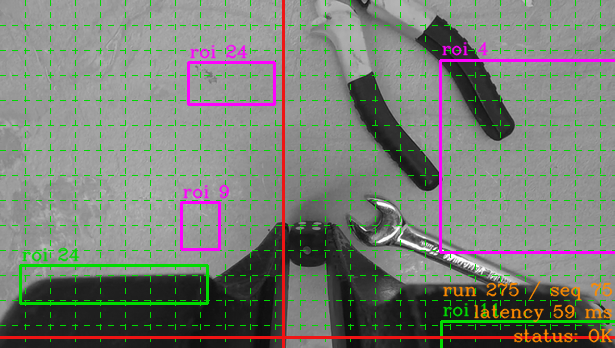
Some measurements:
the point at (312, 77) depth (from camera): 15 centimetres
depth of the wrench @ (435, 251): 16 centimetres
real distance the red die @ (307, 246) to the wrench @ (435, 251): 6 centimetres
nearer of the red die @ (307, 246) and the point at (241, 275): the point at (241, 275)
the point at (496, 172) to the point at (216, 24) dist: 15 centimetres
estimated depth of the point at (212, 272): 17 centimetres
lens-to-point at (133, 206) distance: 16 centimetres
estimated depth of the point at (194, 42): 15 centimetres
